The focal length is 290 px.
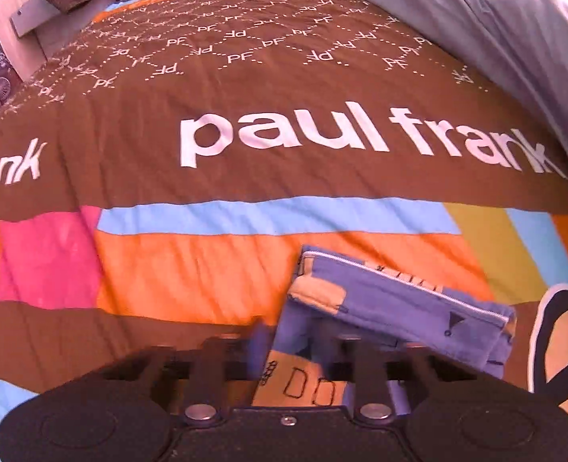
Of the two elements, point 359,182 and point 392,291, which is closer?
point 392,291

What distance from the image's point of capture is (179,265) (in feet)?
0.598

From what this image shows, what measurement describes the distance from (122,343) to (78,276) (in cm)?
6.6

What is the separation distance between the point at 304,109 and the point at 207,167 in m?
0.110

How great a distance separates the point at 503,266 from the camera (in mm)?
177

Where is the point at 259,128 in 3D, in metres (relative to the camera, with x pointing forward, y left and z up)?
(0.251, 0.021, 0.091)

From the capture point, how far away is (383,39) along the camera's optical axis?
37.8 cm

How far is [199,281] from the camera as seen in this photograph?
17.6cm

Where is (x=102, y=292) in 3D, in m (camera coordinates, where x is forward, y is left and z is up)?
(0.170, 0.122, -0.039)

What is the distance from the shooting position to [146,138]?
9.90 inches

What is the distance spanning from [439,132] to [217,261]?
23.6cm

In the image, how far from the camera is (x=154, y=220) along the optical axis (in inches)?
7.91

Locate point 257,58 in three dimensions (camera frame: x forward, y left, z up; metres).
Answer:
(0.332, 0.034, 0.219)

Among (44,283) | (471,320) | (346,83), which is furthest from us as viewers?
(346,83)

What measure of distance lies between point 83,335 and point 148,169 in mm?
142

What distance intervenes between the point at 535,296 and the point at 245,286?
215 mm

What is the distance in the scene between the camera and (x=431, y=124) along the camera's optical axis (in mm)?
259

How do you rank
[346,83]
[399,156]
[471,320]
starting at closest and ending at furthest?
[471,320] → [399,156] → [346,83]

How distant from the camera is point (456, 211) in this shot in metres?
0.203

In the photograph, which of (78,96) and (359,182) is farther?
(78,96)

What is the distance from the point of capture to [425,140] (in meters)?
0.245

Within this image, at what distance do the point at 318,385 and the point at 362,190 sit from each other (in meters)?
0.137

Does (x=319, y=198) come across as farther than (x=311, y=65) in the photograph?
No
